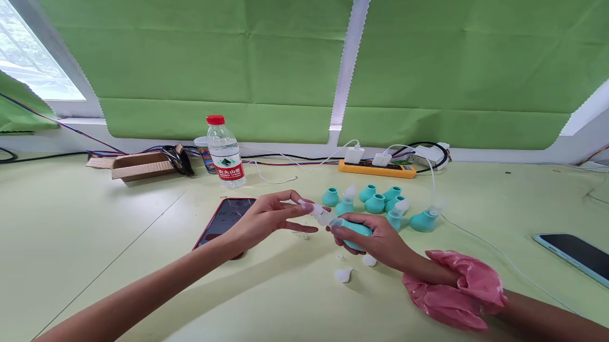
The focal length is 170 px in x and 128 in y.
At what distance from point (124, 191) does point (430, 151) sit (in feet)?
2.863

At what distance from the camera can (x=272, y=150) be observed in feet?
1.925

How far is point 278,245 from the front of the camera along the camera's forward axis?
28.7cm

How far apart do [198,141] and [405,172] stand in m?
0.586

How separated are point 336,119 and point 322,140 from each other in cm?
9.3

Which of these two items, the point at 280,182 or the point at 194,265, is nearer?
the point at 194,265

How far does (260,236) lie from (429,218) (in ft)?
1.025

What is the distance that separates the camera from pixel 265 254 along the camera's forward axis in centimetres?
27.1

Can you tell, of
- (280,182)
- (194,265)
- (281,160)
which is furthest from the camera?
(281,160)

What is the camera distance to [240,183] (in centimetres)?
46.7

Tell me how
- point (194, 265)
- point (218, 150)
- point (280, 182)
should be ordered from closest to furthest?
point (194, 265), point (218, 150), point (280, 182)

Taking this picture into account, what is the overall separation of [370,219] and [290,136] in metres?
0.447

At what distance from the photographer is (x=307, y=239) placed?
30.3 centimetres

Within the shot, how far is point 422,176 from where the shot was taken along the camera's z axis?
0.549 metres

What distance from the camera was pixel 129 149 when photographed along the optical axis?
0.582m

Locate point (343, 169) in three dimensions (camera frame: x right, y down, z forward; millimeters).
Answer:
(118, -4, 546)

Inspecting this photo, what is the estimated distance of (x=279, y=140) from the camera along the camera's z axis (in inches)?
22.95

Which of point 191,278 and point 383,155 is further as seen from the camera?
point 383,155

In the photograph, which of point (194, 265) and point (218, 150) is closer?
point (194, 265)

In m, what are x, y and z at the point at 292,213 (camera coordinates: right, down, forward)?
(-0.013, 0.062, 0.187)

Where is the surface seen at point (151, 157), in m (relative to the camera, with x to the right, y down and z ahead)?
(-0.469, -0.054, 0.514)

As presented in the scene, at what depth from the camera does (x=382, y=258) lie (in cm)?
17.3

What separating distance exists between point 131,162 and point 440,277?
715mm
